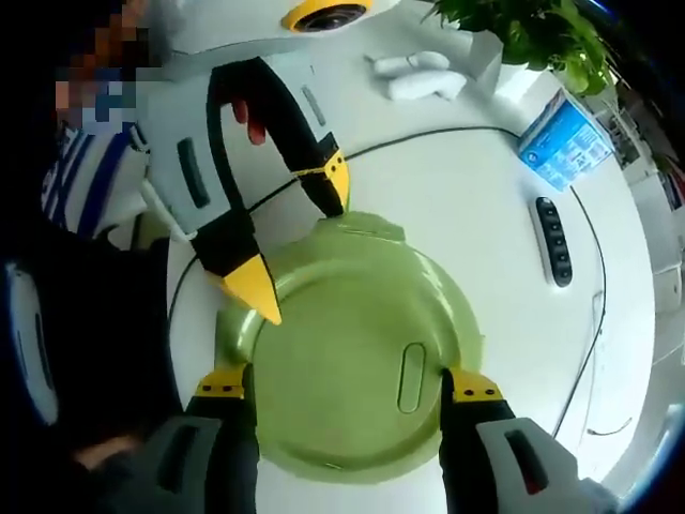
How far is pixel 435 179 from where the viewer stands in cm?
22.5

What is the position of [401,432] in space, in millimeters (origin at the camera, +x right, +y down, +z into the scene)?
(27, 94, 99)

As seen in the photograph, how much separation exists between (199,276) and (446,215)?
264mm

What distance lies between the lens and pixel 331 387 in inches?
4.18

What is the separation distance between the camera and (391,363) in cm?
11.0

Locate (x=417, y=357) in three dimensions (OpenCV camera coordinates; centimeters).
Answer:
(3.4, 5.0, 11.0)

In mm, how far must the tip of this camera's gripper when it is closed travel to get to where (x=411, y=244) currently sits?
116

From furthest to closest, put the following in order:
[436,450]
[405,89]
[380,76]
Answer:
[380,76]
[405,89]
[436,450]

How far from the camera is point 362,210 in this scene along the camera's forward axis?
21.4 centimetres

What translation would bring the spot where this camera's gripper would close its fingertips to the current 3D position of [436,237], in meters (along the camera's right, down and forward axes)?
(0.069, -0.081, 0.082)

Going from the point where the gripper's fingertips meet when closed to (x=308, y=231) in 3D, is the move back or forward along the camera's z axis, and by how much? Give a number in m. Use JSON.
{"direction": "forward", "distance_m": 0.081}

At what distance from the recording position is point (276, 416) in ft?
0.32

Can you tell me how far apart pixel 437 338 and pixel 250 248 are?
10.2 centimetres

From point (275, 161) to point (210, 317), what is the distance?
0.598ft

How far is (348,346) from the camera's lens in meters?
0.11

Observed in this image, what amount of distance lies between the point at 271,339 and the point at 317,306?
0.03 m

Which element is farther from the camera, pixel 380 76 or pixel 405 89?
pixel 380 76

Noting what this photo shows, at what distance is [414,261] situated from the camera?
11.7cm

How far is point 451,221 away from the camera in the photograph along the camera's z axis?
8.44 inches

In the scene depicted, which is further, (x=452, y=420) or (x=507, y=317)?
(x=507, y=317)

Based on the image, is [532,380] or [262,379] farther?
[532,380]

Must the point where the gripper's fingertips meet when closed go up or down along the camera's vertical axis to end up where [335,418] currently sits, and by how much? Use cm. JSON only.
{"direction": "down", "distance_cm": 2.8}

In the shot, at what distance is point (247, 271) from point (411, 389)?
10.1 centimetres

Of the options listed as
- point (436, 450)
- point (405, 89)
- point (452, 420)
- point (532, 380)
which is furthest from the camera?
point (405, 89)

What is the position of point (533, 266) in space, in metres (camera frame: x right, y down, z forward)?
(0.212, 0.003, 0.206)

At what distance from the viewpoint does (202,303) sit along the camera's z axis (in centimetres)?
19.0
